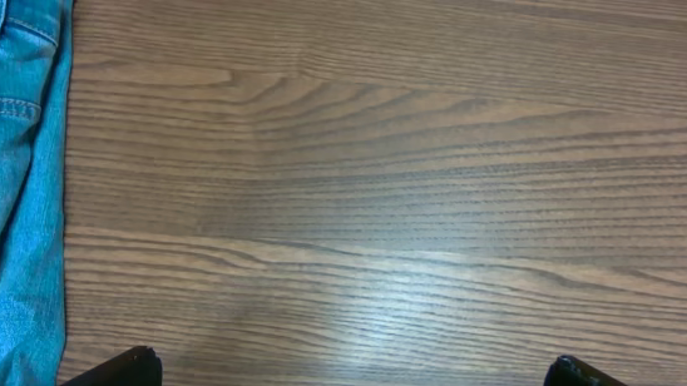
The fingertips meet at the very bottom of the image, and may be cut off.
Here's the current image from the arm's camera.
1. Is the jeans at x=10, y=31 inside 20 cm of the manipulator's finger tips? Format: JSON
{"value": false}
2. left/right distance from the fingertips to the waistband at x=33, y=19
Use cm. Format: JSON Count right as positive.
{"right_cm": -19.8}
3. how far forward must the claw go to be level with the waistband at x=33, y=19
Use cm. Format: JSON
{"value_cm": 20.7}
